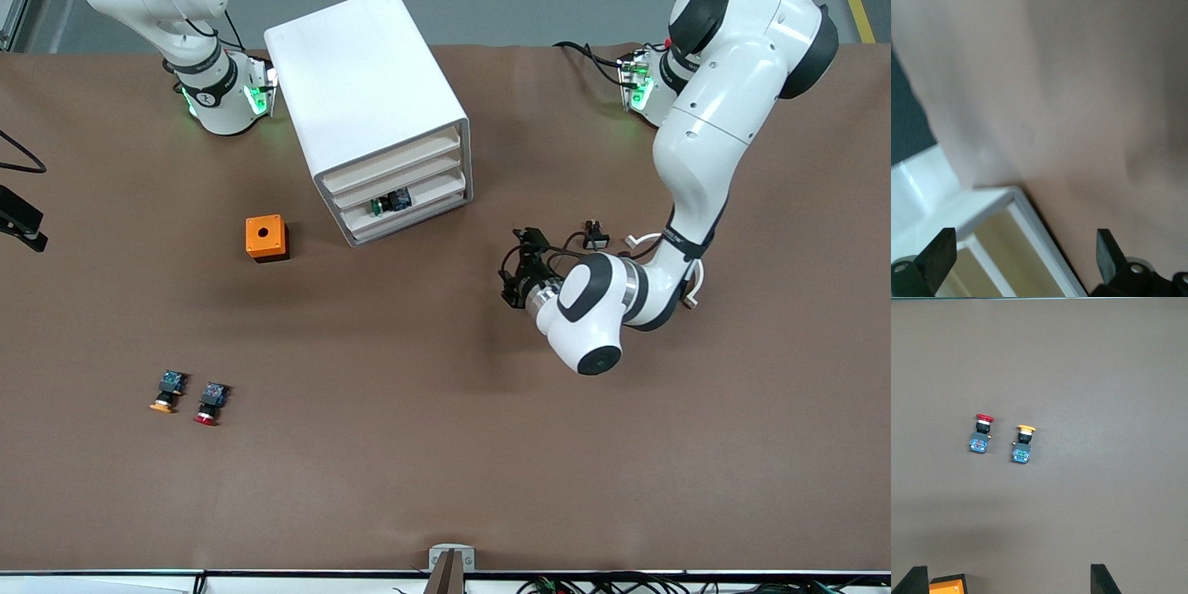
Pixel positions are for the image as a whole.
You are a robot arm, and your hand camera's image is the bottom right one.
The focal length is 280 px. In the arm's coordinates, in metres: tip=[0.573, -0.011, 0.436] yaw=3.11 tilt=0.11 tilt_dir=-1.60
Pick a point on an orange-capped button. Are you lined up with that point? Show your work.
Orange-capped button: pixel (1023, 443)
Spot straight below the gripper: (1021, 494)
Offset right in the picture ≈ 0.008 m
Offset up in the picture ≈ 0.111 m
Picture right, in the arm's axes = (cos(yaw), sin(yaw)) = (cos(3.11), sin(3.11)) = (-1.000, 0.032)
Picture up, in the arm's axes = (-sin(yaw), cos(yaw)) = (-0.032, -1.000)
Move = offset right * picture right + offset up * picture up = 0.008 * (-1.000, 0.032) + 0.111 * (-0.032, -1.000) = (-0.012, -0.111) m
New position = tip + move = (0.573, -0.011) + (-0.012, -0.111) = (0.561, -0.122) m
Length of the move = sqrt((-0.012)^2 + (-0.111)^2) = 0.112 m
Lined up (within 0.02 m)? 0.112 >= 0.02, so no
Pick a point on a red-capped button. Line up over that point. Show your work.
Red-capped button: pixel (982, 432)
Spot straight below the gripper: (1021, 494)
Offset right in the picture ≈ -0.078 m
Offset up in the picture ≈ 0.134 m
Picture right, in the arm's axes = (cos(yaw), sin(yaw)) = (cos(3.11), sin(3.11)) = (-1.000, 0.032)
Picture up, in the arm's axes = (-sin(yaw), cos(yaw)) = (-0.032, -1.000)
Move = offset right * picture right + offset up * picture up = -0.078 * (-1.000, 0.032) + 0.134 * (-0.032, -1.000) = (0.074, -0.136) m
New position = tip + move = (0.573, -0.011) + (0.074, -0.136) = (0.647, -0.147) m
Length of the move = sqrt(0.074^2 + (-0.136)^2) = 0.155 m
Lined up before the move (within 0.02 m)? 0.155 >= 0.02, so no
